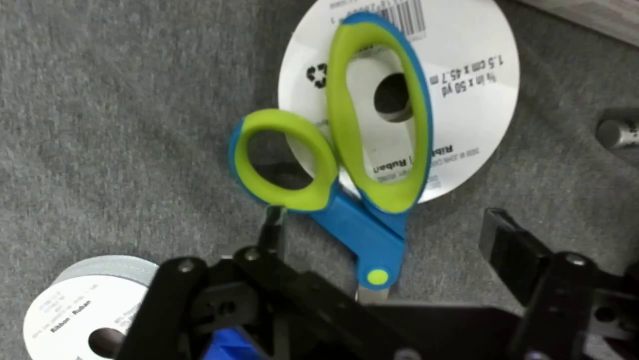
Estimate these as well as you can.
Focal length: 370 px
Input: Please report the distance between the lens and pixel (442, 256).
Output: Roughly 20.3cm.
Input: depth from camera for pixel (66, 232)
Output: Roughly 18.9cm.
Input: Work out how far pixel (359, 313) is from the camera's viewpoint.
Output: Roughly 8.3cm.
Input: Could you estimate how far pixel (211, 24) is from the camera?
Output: Roughly 15.8cm.
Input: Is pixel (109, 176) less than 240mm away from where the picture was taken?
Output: Yes.
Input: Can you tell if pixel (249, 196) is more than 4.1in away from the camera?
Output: Yes.
